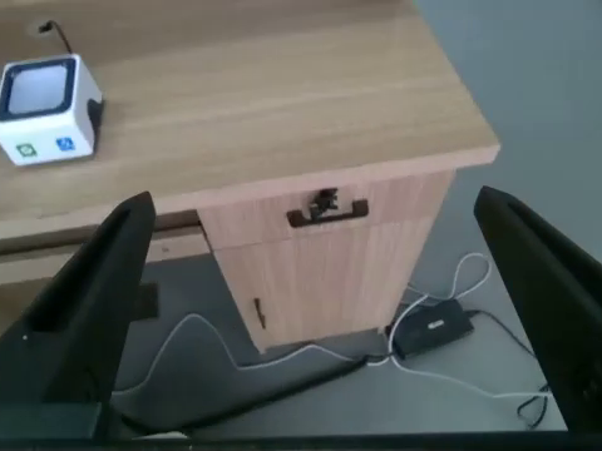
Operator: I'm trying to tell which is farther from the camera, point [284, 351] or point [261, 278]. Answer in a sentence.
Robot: The more distant is point [284, 351].
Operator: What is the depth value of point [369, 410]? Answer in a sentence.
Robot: It's about 101.7cm away.
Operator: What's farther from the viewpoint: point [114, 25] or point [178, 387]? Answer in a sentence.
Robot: Point [178, 387] is farther.
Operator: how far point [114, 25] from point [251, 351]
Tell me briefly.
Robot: Around 80.5cm, point to point.
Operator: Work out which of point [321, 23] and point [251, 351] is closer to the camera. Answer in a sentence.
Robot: Point [321, 23] is in front.
